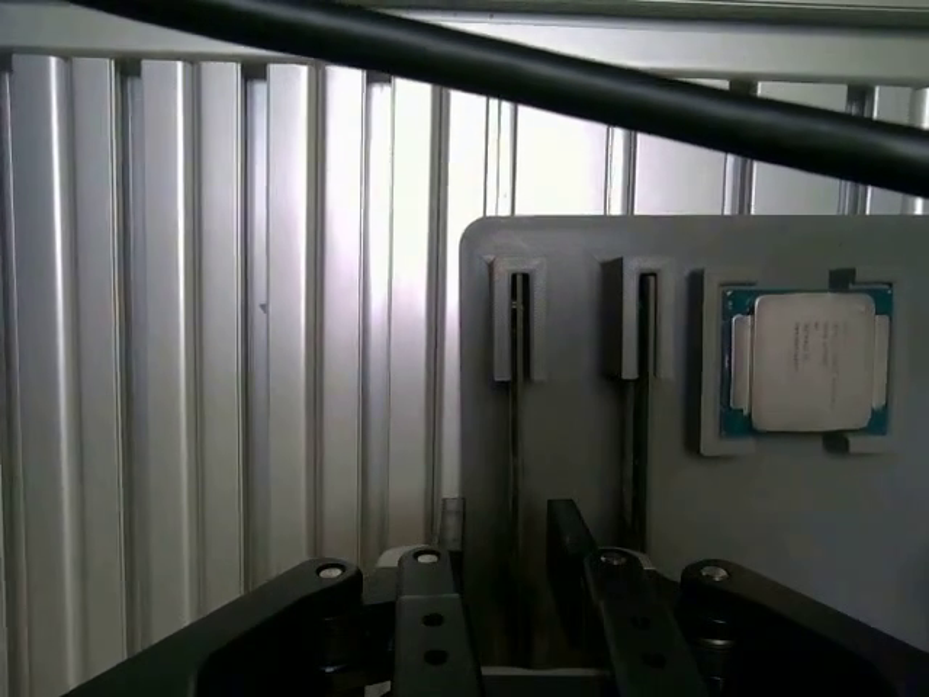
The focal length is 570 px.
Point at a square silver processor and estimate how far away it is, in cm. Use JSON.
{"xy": [815, 340], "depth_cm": 17.0}
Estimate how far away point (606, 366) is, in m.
0.180
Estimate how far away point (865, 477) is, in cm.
18.8
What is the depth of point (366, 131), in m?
0.185
